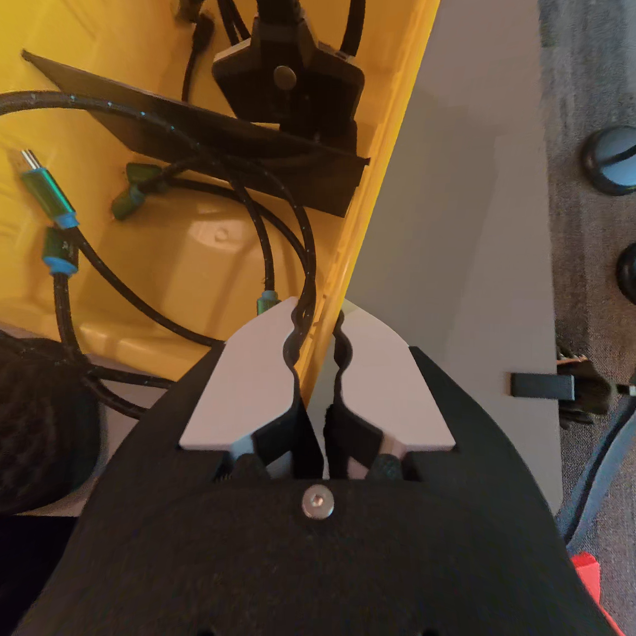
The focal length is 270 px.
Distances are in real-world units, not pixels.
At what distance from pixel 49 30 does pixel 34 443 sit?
0.253 metres

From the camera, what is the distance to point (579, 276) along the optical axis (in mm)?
930

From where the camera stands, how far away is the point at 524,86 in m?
0.222

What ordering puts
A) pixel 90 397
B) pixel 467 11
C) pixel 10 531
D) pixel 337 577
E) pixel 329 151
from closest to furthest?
1. pixel 337 577
2. pixel 329 151
3. pixel 90 397
4. pixel 467 11
5. pixel 10 531

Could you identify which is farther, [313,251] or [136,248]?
[136,248]

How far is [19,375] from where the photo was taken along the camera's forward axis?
0.194 meters

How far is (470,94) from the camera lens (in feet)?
0.729

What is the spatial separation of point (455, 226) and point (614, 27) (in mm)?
1591

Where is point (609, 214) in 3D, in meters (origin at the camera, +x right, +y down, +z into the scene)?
(1.030, -0.364, 0.941)

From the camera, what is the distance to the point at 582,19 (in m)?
0.985

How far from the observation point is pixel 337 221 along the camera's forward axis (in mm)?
202

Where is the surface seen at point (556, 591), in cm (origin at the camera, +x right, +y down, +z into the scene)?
(3.8, 4.4, 4.3)

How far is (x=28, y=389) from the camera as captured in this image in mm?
193

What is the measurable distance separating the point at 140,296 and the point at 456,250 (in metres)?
0.247

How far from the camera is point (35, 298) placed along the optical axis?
167 mm

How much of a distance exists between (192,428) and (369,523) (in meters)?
0.046

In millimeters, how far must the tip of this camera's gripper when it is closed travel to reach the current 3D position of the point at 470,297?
139

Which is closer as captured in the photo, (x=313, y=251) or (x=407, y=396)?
(x=407, y=396)

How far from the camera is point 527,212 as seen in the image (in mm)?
215

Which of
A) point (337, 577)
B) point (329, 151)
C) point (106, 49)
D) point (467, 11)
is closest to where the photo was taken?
point (337, 577)

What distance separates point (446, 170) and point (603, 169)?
46.95 inches

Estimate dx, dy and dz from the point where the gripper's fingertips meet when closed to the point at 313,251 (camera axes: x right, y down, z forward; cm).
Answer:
(-0.2, -2.9, 0.4)

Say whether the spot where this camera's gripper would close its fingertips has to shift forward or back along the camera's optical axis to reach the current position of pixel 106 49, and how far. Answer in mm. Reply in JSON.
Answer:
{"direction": "forward", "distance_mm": 20}

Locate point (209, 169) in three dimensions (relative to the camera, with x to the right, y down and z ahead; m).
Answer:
(-0.072, -0.099, 0.178)

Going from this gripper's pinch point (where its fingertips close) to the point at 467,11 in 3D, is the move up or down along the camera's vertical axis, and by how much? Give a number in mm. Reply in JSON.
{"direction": "up", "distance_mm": 253}

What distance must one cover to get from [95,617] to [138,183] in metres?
0.225
